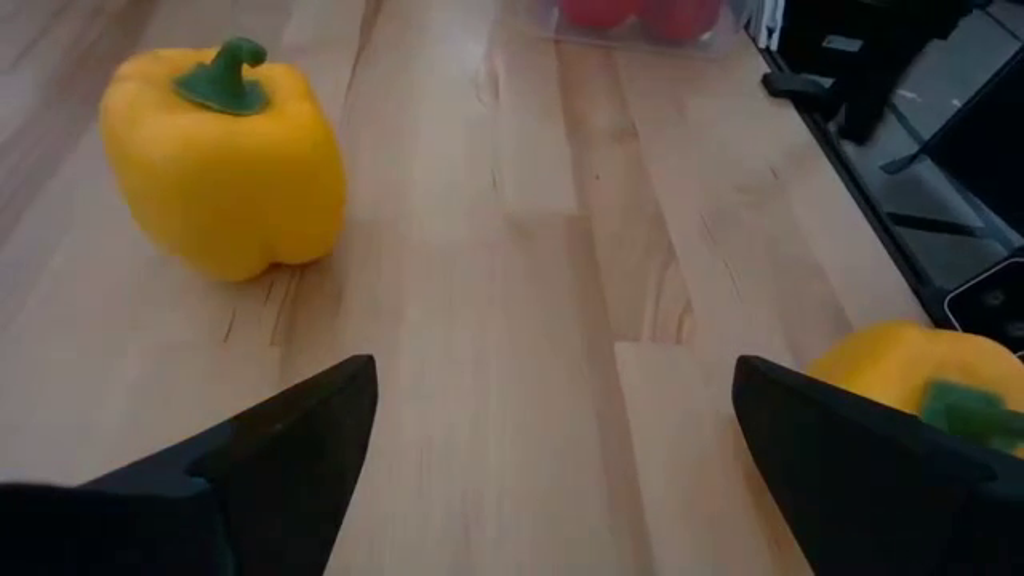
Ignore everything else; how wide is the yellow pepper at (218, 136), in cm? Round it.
7 centimetres
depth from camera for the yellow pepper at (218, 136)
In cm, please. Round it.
16 centimetres
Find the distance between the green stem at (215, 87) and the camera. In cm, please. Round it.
17 centimetres
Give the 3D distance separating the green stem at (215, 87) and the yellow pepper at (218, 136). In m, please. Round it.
0.02 metres
